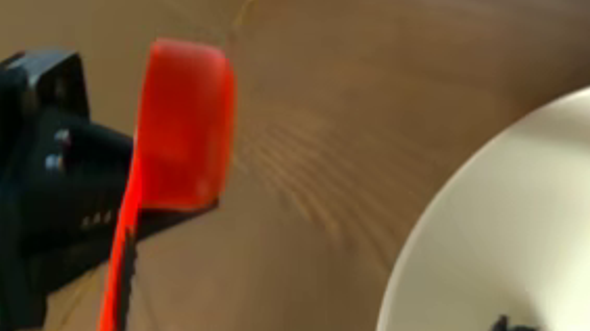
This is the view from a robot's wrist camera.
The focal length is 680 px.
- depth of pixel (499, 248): 0.291 metres
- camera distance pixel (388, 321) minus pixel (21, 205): 0.059 metres
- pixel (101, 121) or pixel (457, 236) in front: pixel (457, 236)
